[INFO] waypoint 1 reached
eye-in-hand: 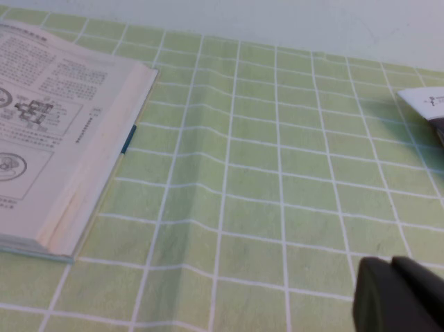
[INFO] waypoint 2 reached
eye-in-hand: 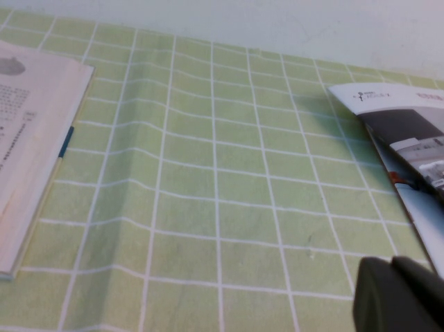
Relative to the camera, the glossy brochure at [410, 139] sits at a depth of 43.7 cm.
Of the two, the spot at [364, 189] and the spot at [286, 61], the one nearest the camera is the spot at [364, 189].
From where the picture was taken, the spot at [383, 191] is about 41.7 cm away.
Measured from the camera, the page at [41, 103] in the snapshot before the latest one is 38.9 cm away.
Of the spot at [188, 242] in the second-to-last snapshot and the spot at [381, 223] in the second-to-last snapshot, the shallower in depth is the spot at [188, 242] in the second-to-last snapshot.
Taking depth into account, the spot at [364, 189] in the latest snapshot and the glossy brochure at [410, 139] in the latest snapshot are 7.8 cm apart.
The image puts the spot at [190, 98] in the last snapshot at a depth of 46.6 cm.
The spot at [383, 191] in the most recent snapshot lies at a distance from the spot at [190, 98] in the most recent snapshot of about 22.4 cm.
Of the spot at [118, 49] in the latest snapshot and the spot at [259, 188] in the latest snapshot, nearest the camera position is the spot at [259, 188] in the latest snapshot.
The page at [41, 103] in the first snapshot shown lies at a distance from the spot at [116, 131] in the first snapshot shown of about 7.3 cm.
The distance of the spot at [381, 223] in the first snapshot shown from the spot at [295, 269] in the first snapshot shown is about 9.9 cm.
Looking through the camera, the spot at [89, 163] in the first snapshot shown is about 35.0 cm away.
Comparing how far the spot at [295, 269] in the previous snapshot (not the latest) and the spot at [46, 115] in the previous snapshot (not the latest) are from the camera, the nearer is the spot at [295, 269] in the previous snapshot (not the latest).
